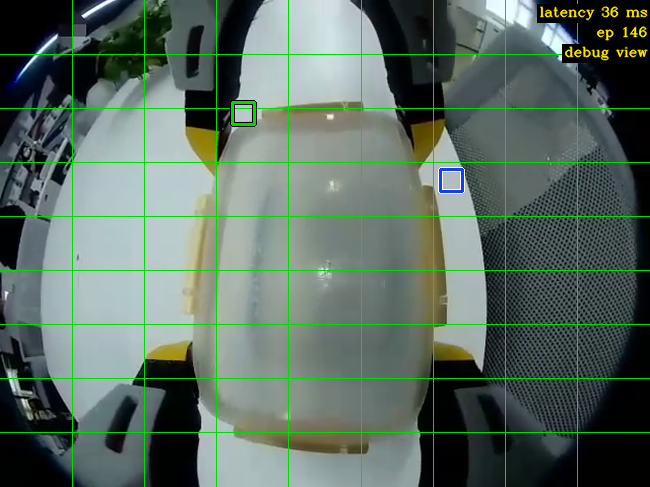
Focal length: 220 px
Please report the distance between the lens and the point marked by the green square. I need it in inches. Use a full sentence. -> The camera is separated from the point marked by the green square by 8.6 in.
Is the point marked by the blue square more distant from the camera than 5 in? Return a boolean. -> True
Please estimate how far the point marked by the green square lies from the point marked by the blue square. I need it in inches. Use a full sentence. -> As the crow flies, the point marked by the green square to the point marked by the blue square is 9.7 in.
